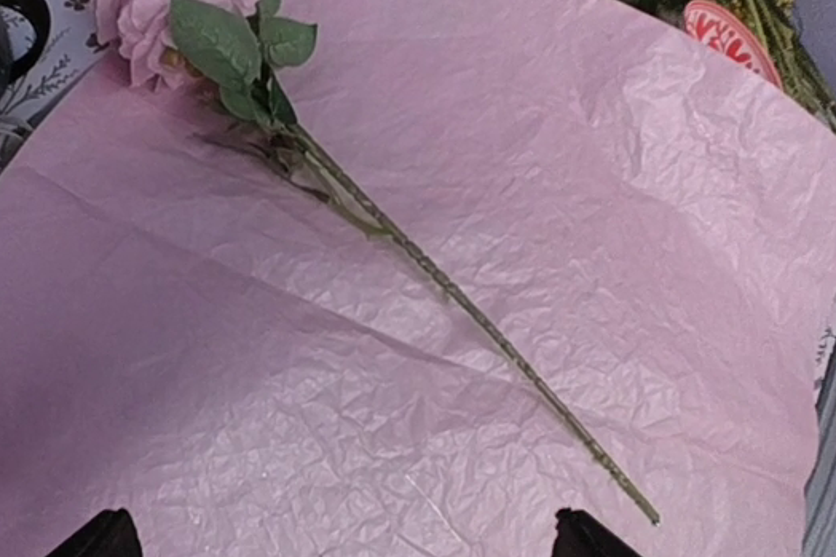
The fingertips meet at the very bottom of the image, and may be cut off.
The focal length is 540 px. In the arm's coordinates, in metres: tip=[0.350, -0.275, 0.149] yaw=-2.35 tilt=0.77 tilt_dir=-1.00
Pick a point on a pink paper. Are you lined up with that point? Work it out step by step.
Pink paper: at (157, 334)
Spot straight below the gripper: (278, 485)
Error right in the image ≈ -0.053 m
Error up in the image ≈ 0.061 m
Image right, in the arm's axes = (cos(yaw), sin(yaw)) = (cos(-2.35), sin(-2.35)) = (-0.703, -0.711)
Image up, in the arm's axes = (-sin(yaw), cos(yaw)) = (0.711, -0.703)
Move = error right × image right + error up × image up = -0.053 × (-0.703, -0.711) + 0.061 × (0.711, -0.703) = (0.081, -0.005) m
Target = tip + move = (0.350, -0.275) + (0.081, -0.005) = (0.431, -0.280) m
Distance to move = √(0.081² + (-0.005)²) = 0.081 m
Lined up (within 0.02 m)? 0.081 ≥ 0.02, so no
